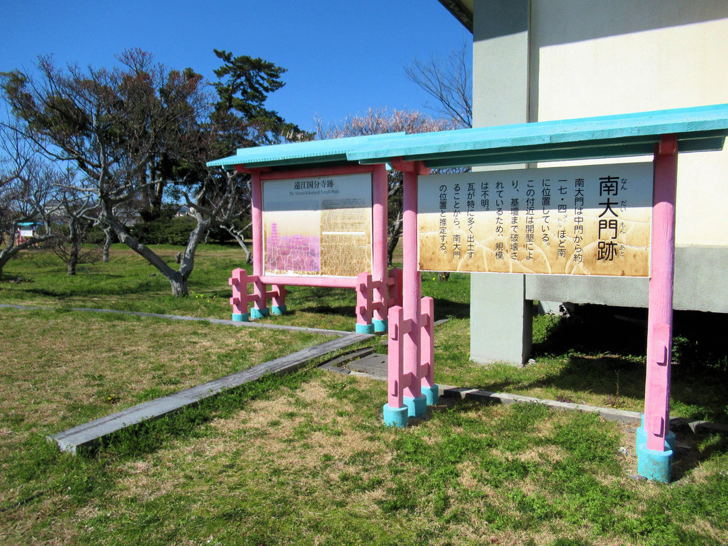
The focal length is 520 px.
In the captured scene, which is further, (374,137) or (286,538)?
(374,137)

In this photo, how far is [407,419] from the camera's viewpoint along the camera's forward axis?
4.30 m

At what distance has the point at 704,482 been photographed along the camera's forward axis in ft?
11.0

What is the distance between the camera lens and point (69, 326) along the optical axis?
8261 millimetres

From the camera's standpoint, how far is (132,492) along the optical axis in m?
3.26

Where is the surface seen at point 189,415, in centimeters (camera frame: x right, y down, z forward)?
(-149, 121, 442)

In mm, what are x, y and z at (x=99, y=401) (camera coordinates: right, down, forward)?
(-2480, 1199, 4853)

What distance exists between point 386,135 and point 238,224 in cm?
2300

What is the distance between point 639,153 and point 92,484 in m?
4.37

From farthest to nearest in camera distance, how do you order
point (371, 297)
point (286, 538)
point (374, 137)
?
point (371, 297)
point (374, 137)
point (286, 538)

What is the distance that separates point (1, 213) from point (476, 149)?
14.1 m

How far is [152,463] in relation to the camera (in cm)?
365

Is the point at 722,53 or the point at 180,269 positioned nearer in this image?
the point at 722,53

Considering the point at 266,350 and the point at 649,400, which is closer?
the point at 649,400

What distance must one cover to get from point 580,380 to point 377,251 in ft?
12.6

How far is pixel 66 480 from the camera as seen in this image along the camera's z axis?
11.0 ft

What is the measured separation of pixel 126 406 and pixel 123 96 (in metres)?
8.92

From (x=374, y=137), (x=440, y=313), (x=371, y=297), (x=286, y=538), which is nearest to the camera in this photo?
(x=286, y=538)

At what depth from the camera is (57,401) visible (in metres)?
4.82

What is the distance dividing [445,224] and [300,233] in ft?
16.8

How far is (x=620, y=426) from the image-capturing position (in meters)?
4.26

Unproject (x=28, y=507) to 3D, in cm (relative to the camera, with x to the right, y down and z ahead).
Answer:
(-199, 139, 307)

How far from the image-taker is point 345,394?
5.09 meters
